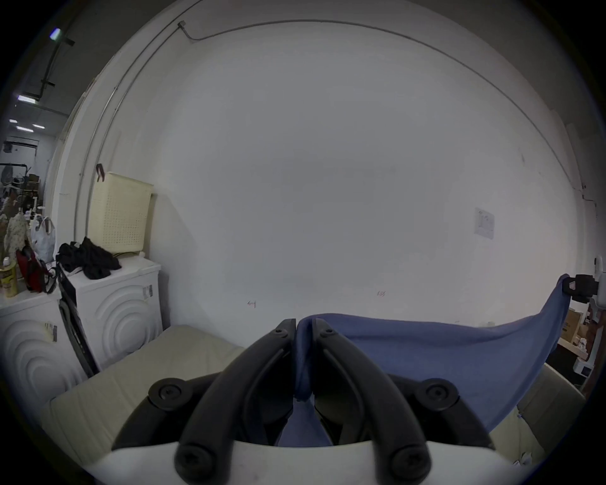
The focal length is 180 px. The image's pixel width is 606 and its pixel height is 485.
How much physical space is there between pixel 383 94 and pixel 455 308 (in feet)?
4.435

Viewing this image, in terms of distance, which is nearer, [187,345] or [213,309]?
[187,345]

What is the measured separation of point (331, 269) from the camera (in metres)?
0.841

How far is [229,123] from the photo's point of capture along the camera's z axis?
0.862 meters

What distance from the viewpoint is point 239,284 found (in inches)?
35.43

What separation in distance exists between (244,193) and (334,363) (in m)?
0.920

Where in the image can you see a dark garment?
(88, 259)

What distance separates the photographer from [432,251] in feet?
2.554

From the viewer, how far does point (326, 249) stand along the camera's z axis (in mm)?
839

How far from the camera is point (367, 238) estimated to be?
81.5 centimetres

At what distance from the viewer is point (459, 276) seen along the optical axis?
0.762 m

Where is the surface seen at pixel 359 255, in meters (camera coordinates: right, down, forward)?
(0.269, 0.060, 0.823)

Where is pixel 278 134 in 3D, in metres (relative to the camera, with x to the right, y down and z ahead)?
(-0.131, -0.578, 0.835)

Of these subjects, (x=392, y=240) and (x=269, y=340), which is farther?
(x=392, y=240)

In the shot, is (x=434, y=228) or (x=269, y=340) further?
(x=434, y=228)

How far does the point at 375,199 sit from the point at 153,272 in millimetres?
1266

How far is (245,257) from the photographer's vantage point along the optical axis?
0.888 metres

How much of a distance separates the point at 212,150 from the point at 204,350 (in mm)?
1103

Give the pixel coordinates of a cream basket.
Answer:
(119, 214)
